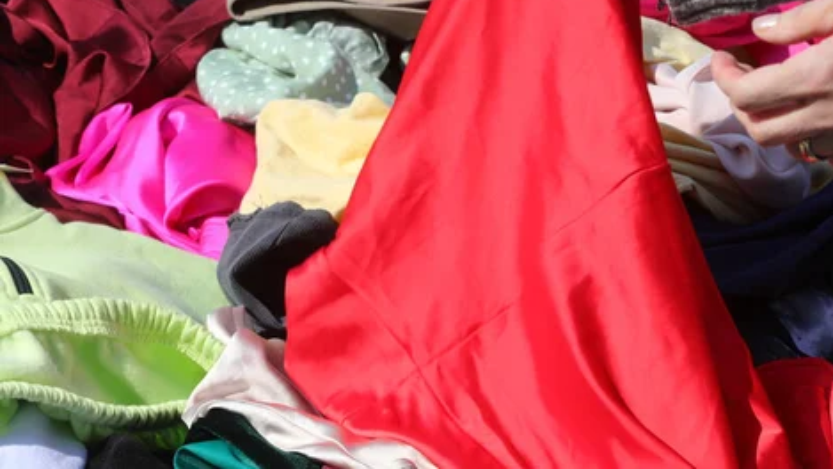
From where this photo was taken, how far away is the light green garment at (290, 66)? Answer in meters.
1.38m
